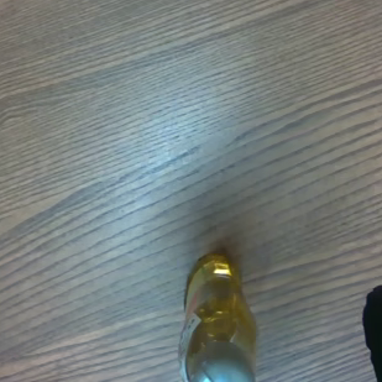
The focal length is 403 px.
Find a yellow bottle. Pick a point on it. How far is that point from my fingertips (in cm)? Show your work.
Where the fingertips would meet: pixel (172, 305), depth ≈ 9.5 cm
Yellow bottle: pixel (216, 321), depth ≈ 20.8 cm
Ahead = object depth - fingertip depth = 20.8 - 9.5 = 11.3 cm
Right of the fingertips ≈ 2.3 cm
Down from the fingertips ≈ 5.0 cm
Straight-line distance = √(ahead² + right² + down²) = √(11.3² + 2.3² + 5.0²) = 12.6 cm
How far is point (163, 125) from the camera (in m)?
0.349
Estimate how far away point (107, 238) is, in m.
0.348
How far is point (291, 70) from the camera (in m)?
0.343
